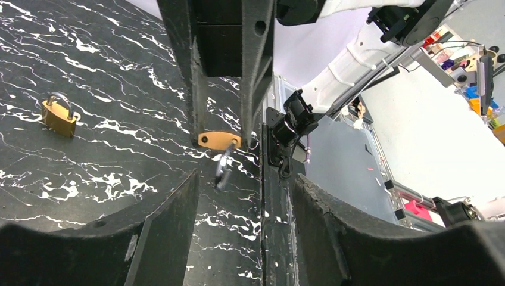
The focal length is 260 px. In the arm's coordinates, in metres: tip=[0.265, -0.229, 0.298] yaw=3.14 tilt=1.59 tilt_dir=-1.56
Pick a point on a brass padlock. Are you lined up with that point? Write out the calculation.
Brass padlock: pixel (58, 118)
Going straight down, the gripper lands at: (129, 281)
Error right in the picture ≈ -0.159 m
Error up in the picture ≈ 0.182 m
Picture right, in the arm's axes = (cos(yaw), sin(yaw)) = (cos(3.14), sin(3.14)) = (-1.000, 0.002)
Picture up, in the arm's axes = (-sin(yaw), cos(yaw)) = (-0.002, -1.000)
Move = error right × picture right + error up × picture up = -0.159 × (-1.000, 0.002) + 0.182 × (-0.002, -1.000) = (0.159, -0.182) m
Goal = tip + move = (0.265, -0.229) + (0.159, -0.182) = (0.424, -0.411) m
Distance to move = √(0.159² + (-0.182)²) = 0.242 m
Lined up (within 0.02 m)? 0.242 ≥ 0.02, so no
